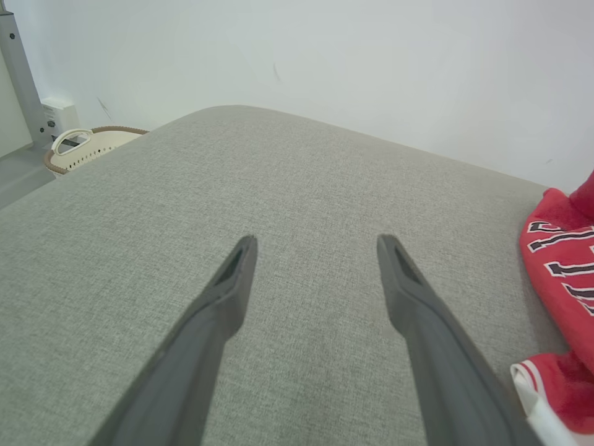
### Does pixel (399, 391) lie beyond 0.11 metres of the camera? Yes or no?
Yes

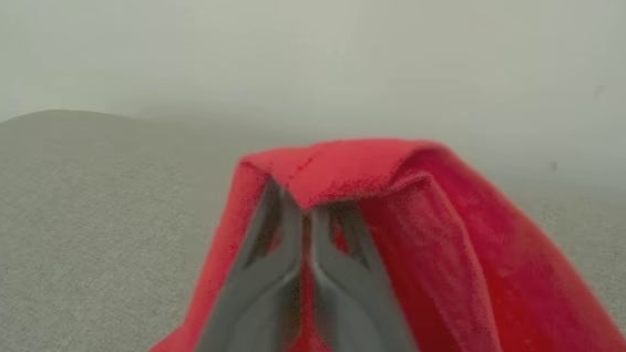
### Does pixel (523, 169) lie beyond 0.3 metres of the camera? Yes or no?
Yes

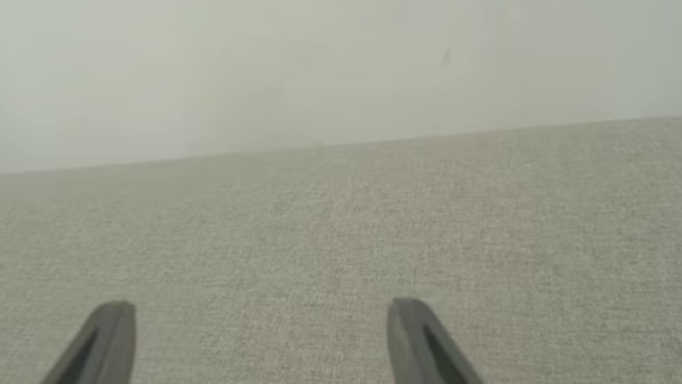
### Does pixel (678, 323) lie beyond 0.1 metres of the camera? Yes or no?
Yes

